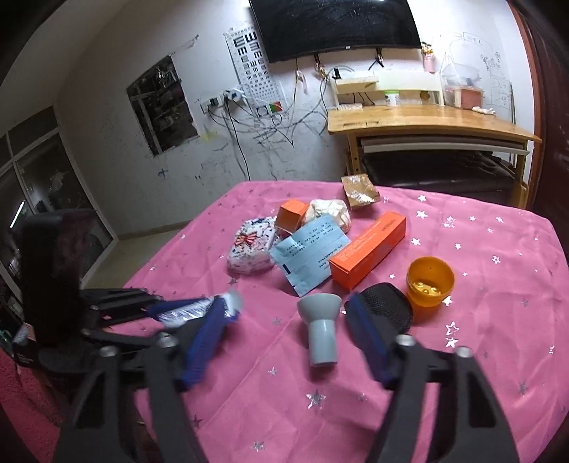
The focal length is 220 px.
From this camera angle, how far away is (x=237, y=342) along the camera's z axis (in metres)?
0.166

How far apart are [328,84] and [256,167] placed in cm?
79.8

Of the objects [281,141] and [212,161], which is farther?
[212,161]

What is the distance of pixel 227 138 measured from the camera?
1431 mm

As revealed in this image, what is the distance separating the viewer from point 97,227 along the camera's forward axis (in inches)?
89.02

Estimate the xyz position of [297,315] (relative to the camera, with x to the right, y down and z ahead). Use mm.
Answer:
(10, 59, 173)

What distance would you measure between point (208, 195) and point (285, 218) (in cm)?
175.4

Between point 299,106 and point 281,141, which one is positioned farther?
point 281,141

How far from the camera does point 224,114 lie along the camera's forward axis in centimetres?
130.8

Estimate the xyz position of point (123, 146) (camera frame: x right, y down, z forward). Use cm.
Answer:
(-161.0, -95.7, 157.3)

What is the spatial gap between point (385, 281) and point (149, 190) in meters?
2.337

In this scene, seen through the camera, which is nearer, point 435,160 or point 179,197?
point 435,160

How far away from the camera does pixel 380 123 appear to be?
66.1cm

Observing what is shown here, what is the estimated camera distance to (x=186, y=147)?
1.524m

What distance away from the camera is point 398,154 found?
1002mm

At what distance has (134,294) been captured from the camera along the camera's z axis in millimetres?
160

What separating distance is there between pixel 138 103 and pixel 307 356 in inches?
84.40
